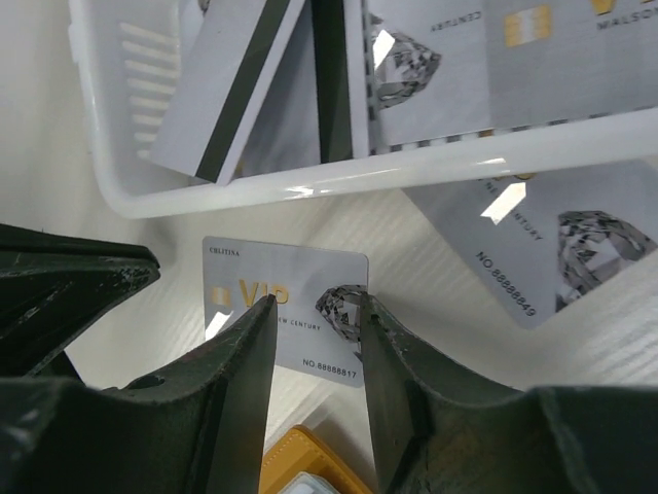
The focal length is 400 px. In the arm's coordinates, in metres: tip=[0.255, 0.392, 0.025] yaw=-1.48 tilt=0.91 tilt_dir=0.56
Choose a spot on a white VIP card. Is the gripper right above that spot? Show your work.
White VIP card: at (319, 285)
Going straight down, the gripper lands at: (332, 299)
Gap right in the image: about -0.007 m
Gap up in the image: about 0.006 m
Image right, in the arm's axes = (cos(yaw), sin(yaw)) = (cos(-1.48), sin(-1.48)) = (0.091, -0.996)
Image up, in the arm's axes = (-sin(yaw), cos(yaw)) = (0.996, 0.091)
Move = gap right * image right + gap up * image up = -0.007 * (0.091, -0.996) + 0.006 * (0.996, 0.091) = (0.005, 0.008) m
Goal = tip + move = (0.255, 0.392) + (0.005, 0.008) = (0.260, 0.400) m
Distance to move = sqrt(0.005^2 + 0.008^2) = 0.009 m
Lined up (within 0.02 m)? 0.009 < 0.02, so yes
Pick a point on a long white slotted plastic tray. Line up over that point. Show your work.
Long white slotted plastic tray: at (124, 40)
Going straight down, the gripper lands at: (332, 299)
Gap right in the image: about -0.080 m
Gap up in the image: about 0.103 m
Image right, in the arm's axes = (cos(yaw), sin(yaw)) = (cos(-1.48), sin(-1.48)) = (0.091, -0.996)
Image up, in the arm's axes = (-sin(yaw), cos(yaw)) = (0.996, 0.091)
Move = gap right * image right + gap up * image up = -0.080 * (0.091, -0.996) + 0.103 * (0.996, 0.091) = (0.095, 0.089) m
Goal = tip + move = (0.255, 0.392) + (0.095, 0.089) = (0.350, 0.481) m
Distance to move = sqrt(0.095^2 + 0.089^2) = 0.130 m
Lined up to begin with (within 0.02 m)? 0.130 >= 0.02, so no
